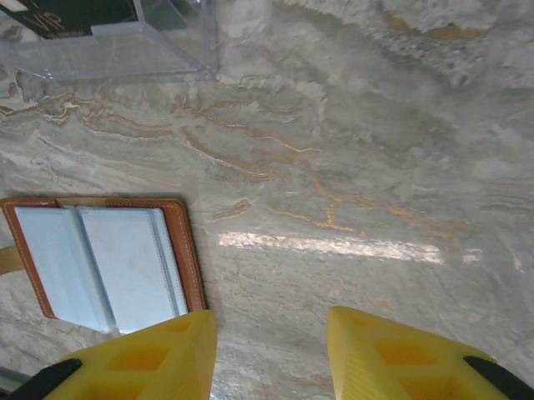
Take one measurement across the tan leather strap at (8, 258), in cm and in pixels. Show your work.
Physical size ≈ 1.9 cm
Edges: (7, 248), (11, 271)
Size in the image = √((11 − 7)² + (271 − 248)²) = 23 px
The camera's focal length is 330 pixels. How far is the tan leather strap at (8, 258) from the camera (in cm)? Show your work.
Depth = focal length × physical size / size in the image = 330 × 1.9 / 23 = 27.3 cm
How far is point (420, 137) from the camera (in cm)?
13.2
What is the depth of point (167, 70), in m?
0.159
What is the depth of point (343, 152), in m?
0.145
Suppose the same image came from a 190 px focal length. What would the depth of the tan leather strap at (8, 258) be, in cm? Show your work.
Depth = focal length × physical size / size in the image = 190 × 1.9 / 23 = 15.7 cm
